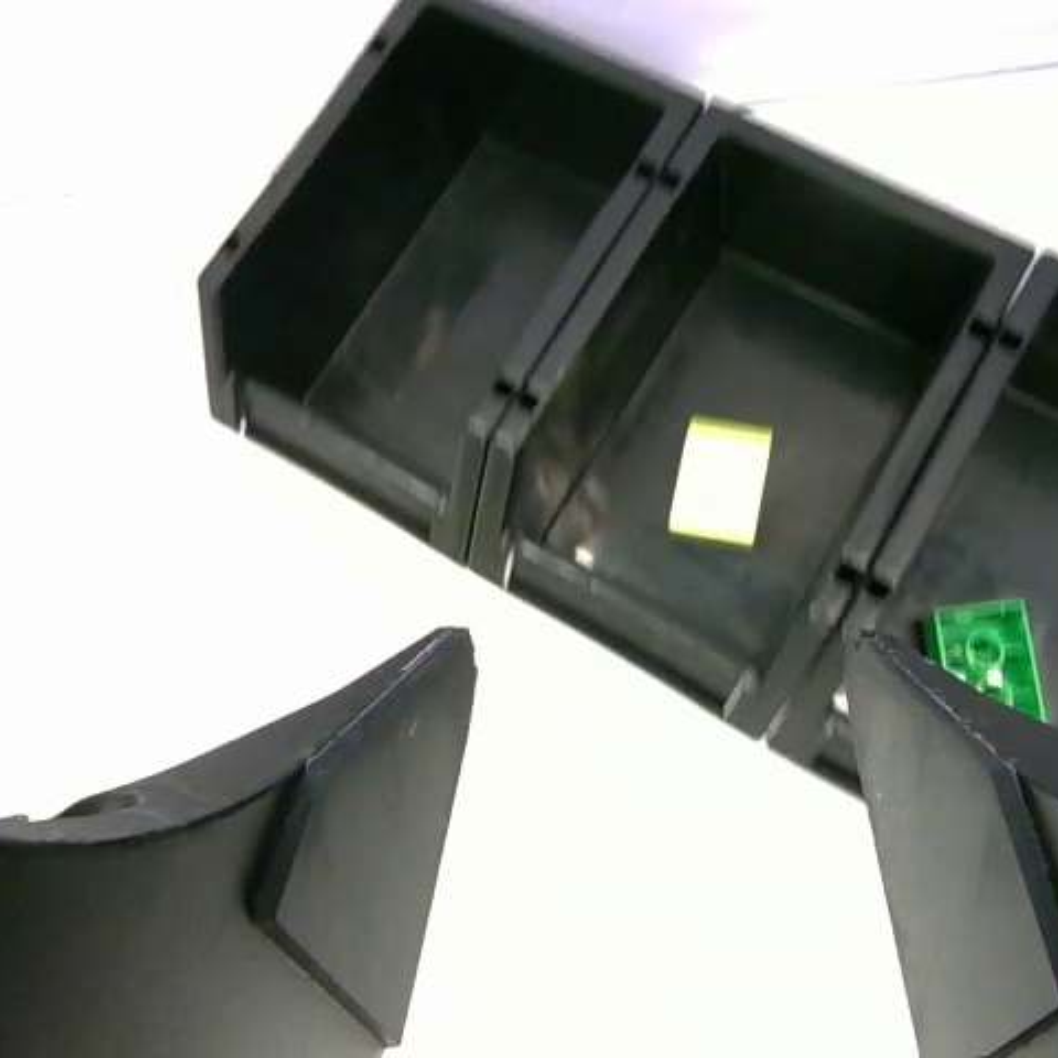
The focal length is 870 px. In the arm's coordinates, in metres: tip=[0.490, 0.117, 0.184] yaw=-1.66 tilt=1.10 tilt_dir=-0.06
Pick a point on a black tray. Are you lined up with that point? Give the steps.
Black tray: at (402, 274)
Spot straight below the gripper: (690, 693)
Offset right in the picture: about -0.122 m
Offset up in the picture: about 0.177 m
Picture right, in the arm's axes = (cos(yaw), sin(yaw)) = (cos(-1.66), sin(-1.66)) = (-0.089, -0.996)
Picture up, in the arm's axes = (-sin(yaw), cos(yaw)) = (0.996, -0.089)
Move = offset right * picture right + offset up * picture up = -0.122 * (-0.089, -0.996) + 0.177 * (0.996, -0.089) = (0.187, 0.106) m
New position = tip + move = (0.490, 0.117) + (0.187, 0.106) = (0.677, 0.223) m
Distance to move = sqrt(0.187^2 + 0.106^2) = 0.215 m
Lined up (within 0.02 m)? 0.215 >= 0.02, so no
